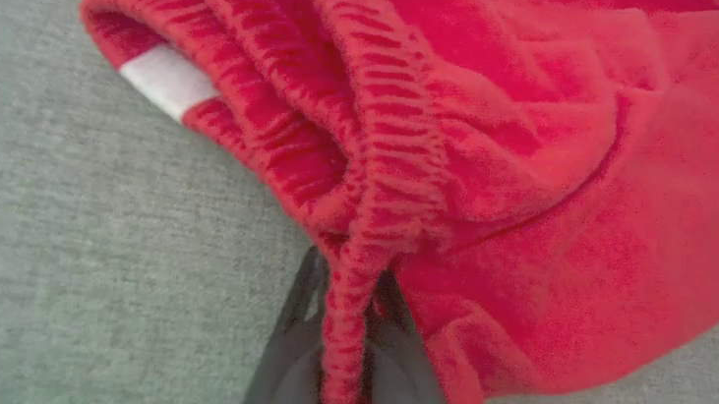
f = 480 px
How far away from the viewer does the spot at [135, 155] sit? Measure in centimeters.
10.4cm.
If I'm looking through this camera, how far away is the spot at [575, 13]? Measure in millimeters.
171mm.
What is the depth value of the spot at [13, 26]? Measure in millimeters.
108mm.
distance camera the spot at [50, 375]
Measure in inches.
3.3in.
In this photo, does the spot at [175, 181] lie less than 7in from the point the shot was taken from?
Yes.
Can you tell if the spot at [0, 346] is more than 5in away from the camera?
No.
